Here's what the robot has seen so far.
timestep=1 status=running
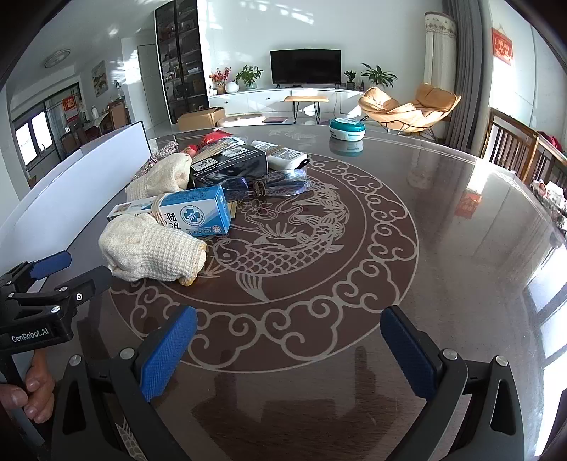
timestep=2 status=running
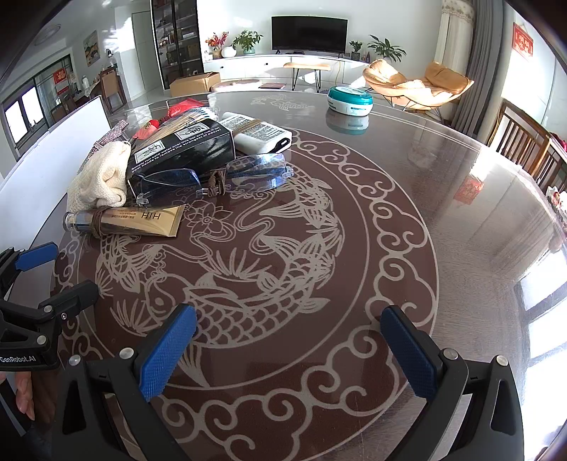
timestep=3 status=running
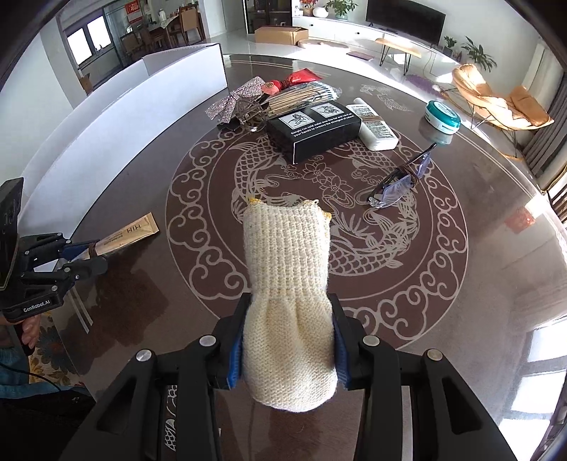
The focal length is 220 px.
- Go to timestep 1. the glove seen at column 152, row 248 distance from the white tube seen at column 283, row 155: 18.8cm
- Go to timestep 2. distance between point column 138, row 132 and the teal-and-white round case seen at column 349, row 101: 32.2cm
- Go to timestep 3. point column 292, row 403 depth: 7.1cm
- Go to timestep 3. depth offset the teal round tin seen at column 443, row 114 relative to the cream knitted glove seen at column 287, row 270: 15.6cm
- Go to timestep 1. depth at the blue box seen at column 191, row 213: 16.6cm
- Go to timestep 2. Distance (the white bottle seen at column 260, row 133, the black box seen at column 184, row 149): 8.2cm
